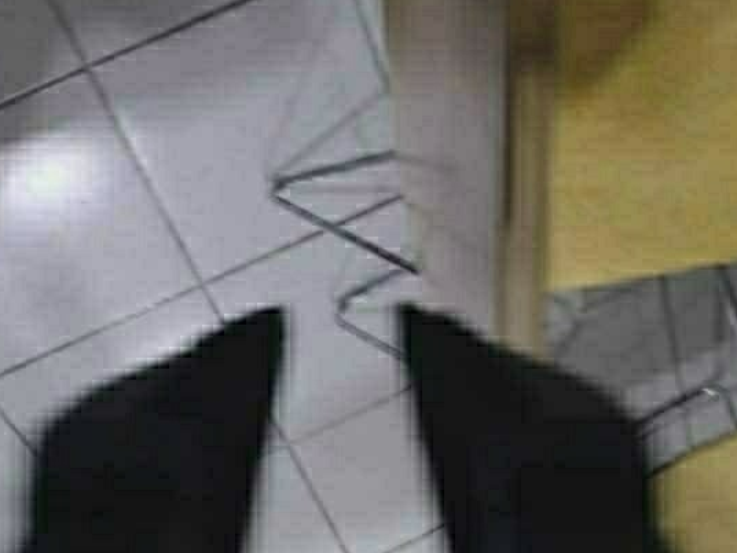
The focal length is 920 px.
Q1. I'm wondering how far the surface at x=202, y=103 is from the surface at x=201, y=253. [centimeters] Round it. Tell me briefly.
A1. The estimated distance from the surface at x=202, y=103 to the surface at x=201, y=253 is 18 centimeters.

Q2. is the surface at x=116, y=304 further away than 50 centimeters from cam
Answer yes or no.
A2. Yes.

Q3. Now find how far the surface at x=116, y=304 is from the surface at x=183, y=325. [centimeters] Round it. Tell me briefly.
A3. Straight-line distance, the surface at x=183, y=325 to the surface at x=116, y=304: 8 centimeters.

